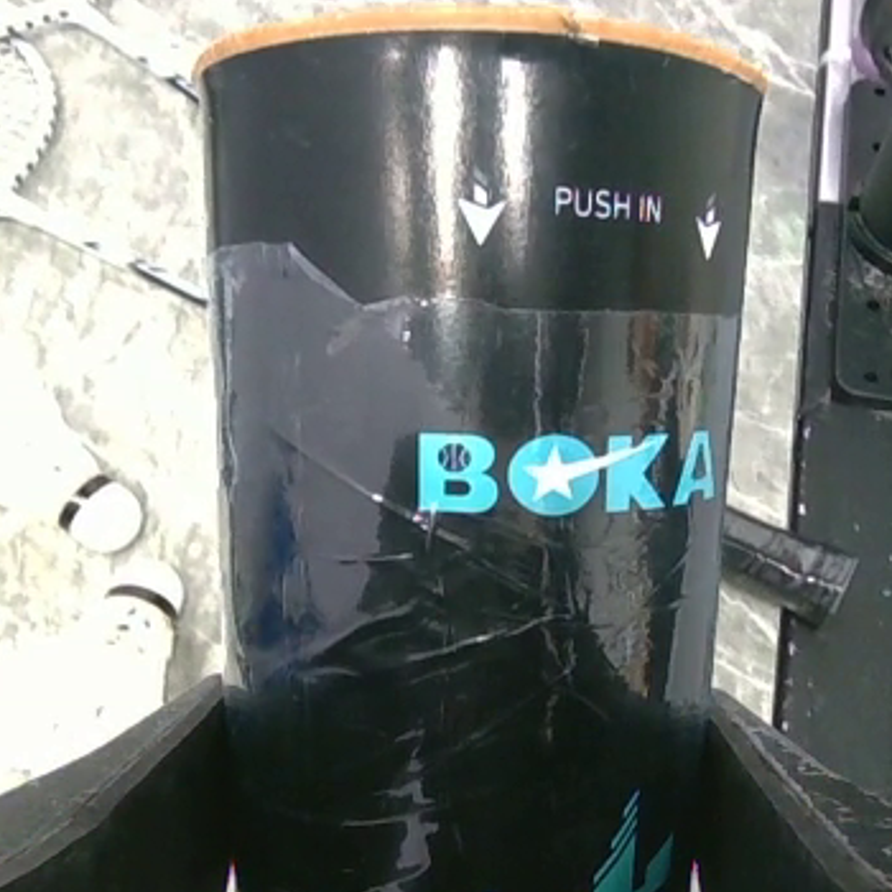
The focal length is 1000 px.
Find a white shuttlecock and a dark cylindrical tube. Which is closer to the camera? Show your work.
White shuttlecock: pixel (72, 691), depth ≈ 35.9 cm
Dark cylindrical tube: pixel (480, 212), depth ≈ 9.0 cm
Compare the depths: 9.0 < 35.9
Answer: dark cylindrical tube
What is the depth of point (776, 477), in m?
0.414
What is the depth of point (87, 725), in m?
0.357
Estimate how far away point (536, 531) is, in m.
0.098
